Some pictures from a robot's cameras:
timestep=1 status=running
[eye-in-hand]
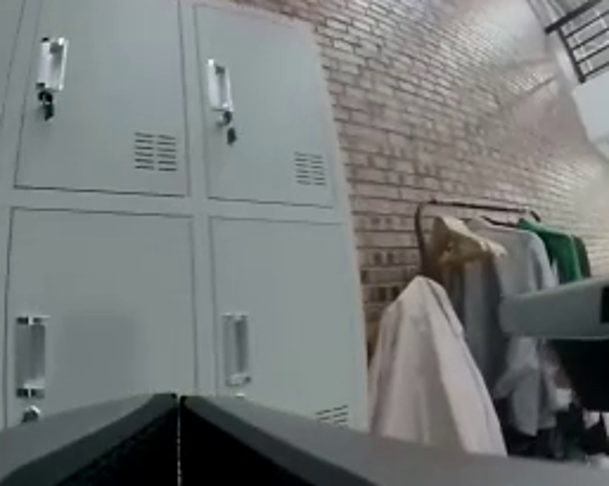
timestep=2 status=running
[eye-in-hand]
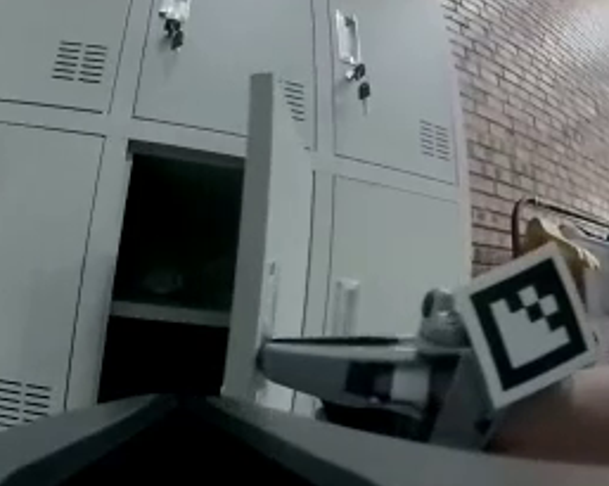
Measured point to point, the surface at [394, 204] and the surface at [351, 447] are 51.4 cm apart.
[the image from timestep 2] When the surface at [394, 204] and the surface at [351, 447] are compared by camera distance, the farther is the surface at [394, 204].
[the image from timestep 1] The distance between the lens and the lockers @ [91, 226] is 40.4 cm.
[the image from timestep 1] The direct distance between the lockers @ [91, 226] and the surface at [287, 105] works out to 42.3 cm.
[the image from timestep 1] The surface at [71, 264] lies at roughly 38.1 cm from the camera.
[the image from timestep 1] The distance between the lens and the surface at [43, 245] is 36.2 cm.
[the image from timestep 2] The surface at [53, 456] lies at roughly 5.5 cm from the camera.
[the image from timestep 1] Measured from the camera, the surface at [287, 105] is 65.3 cm away.
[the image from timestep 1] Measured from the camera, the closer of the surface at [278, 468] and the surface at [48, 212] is the surface at [278, 468].
